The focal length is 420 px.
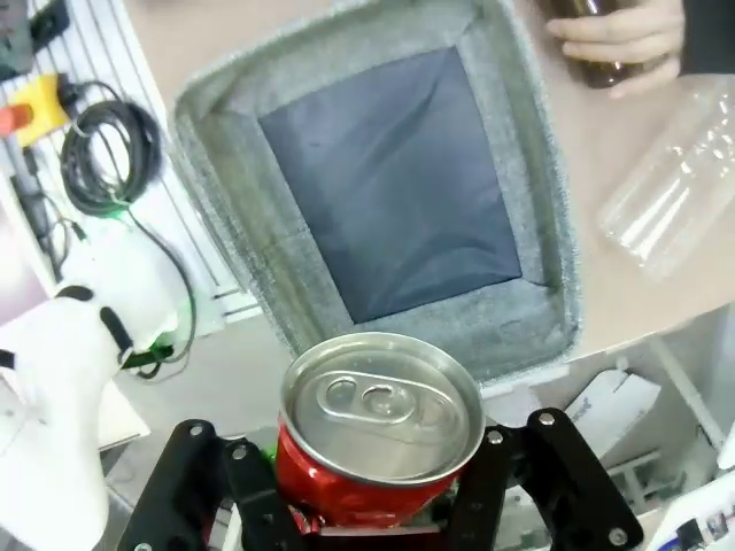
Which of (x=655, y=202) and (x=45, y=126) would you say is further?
(x=45, y=126)

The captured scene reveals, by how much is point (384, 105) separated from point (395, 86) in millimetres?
16

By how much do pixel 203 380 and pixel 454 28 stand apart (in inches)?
68.60

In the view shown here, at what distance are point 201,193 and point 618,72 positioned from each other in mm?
297

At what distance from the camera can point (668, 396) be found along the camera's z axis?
64.28 inches

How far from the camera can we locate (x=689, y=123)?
0.887 ft

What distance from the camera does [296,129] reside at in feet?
0.987

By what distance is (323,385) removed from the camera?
0.103 metres

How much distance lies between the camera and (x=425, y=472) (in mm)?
89

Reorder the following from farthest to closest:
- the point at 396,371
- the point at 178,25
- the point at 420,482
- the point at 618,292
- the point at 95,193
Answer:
1. the point at 95,193
2. the point at 618,292
3. the point at 178,25
4. the point at 396,371
5. the point at 420,482

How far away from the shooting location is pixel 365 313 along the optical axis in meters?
0.376

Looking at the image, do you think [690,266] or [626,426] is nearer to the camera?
[690,266]

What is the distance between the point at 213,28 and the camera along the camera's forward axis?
0.263 meters

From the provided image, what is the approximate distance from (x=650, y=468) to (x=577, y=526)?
269.5cm

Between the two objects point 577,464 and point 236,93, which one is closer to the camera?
point 577,464

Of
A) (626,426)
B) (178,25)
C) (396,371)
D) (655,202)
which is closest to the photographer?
(396,371)

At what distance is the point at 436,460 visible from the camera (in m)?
0.091

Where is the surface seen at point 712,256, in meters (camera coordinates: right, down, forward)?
(0.364, -0.028, 0.330)

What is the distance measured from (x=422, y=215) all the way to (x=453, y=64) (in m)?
0.122

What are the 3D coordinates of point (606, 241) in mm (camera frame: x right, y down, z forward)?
(217, -38, 334)

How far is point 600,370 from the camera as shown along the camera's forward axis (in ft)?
5.147

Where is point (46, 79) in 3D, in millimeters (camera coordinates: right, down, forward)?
(-407, -257, 364)

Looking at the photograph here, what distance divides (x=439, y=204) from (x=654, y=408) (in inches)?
80.66
